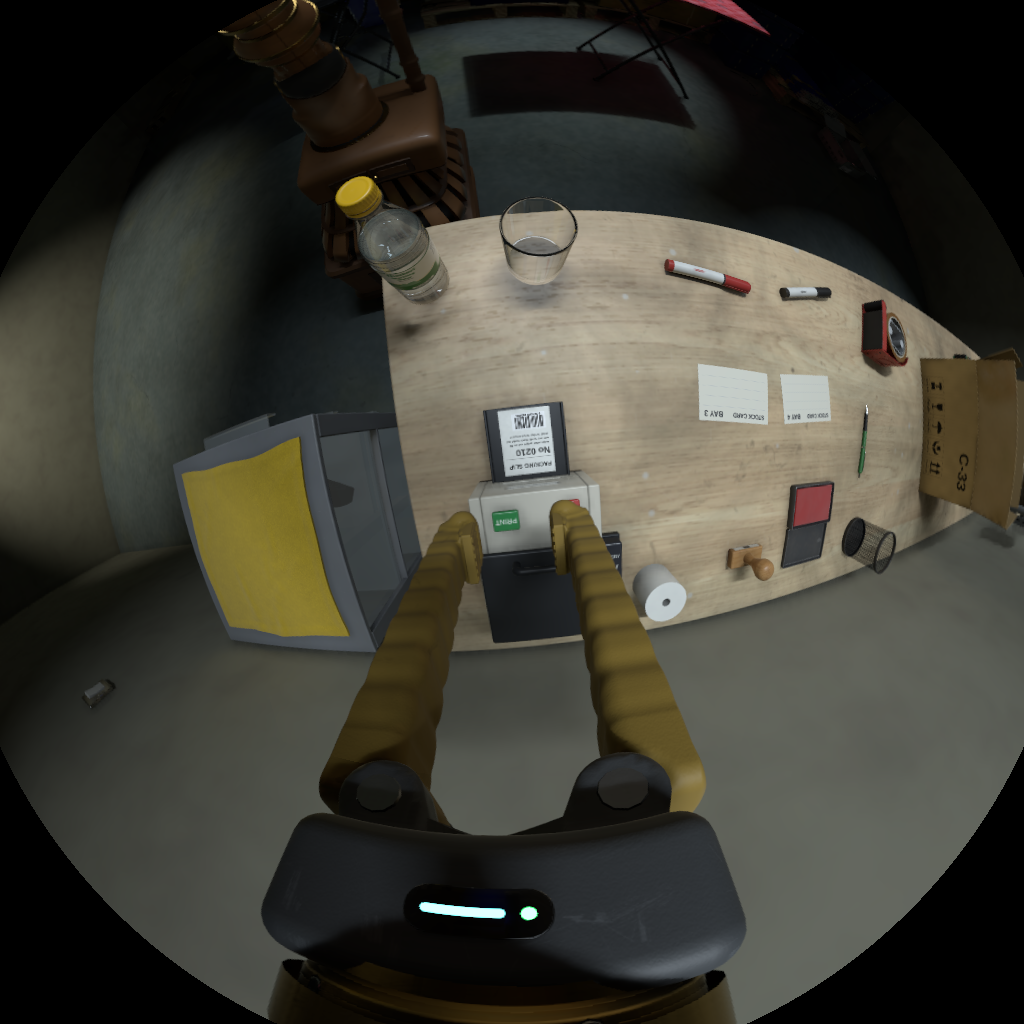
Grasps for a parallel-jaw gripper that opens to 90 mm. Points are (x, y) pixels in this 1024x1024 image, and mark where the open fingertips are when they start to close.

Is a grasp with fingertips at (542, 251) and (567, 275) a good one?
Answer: Yes

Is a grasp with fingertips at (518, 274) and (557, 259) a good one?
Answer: No

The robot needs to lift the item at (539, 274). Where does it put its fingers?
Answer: [[496, 257], [574, 261]]

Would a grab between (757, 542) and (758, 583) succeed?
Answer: Yes

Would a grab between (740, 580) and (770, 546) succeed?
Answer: Yes

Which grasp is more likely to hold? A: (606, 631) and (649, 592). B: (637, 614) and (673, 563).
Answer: B

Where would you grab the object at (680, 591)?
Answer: [[635, 608], [680, 572]]

